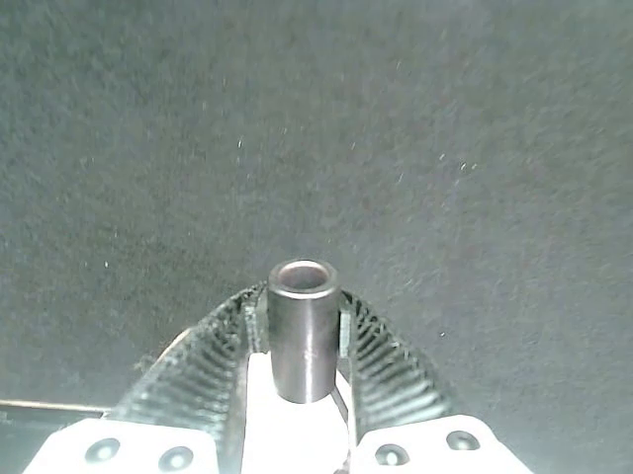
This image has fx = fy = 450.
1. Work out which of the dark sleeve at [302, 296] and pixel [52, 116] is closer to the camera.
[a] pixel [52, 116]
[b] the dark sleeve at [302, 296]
[b]
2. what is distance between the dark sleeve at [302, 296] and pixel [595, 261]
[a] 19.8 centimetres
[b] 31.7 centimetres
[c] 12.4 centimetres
[a]
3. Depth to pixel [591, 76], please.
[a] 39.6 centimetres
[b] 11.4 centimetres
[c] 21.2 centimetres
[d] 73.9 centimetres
[c]
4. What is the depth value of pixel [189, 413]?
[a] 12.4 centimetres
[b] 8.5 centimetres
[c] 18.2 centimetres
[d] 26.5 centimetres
[b]
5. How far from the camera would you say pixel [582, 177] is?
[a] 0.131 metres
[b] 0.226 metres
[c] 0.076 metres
[b]
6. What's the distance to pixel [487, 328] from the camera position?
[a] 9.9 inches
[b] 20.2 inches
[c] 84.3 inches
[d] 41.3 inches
[a]
